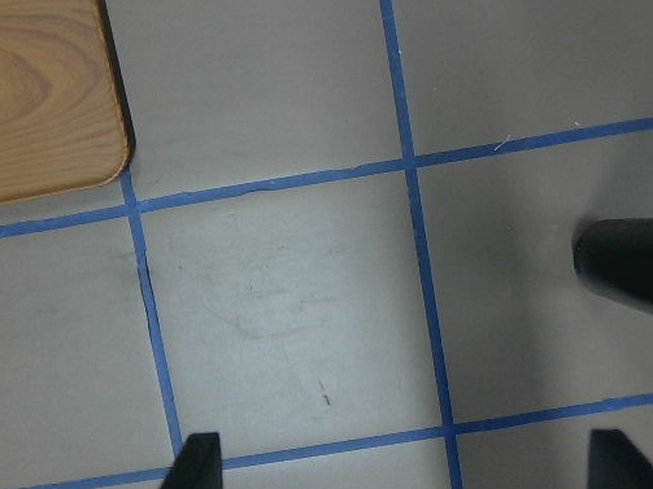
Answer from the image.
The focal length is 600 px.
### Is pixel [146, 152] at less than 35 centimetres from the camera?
No.

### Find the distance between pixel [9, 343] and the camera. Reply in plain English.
The camera is 54.4 centimetres from pixel [9, 343].

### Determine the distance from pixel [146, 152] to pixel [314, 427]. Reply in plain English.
28.1 centimetres or so.

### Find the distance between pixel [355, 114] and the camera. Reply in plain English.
Estimated at 50.1 centimetres.

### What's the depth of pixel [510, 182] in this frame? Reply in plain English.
Its depth is about 50.1 centimetres.

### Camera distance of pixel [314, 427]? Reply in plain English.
Close to 53.8 centimetres.

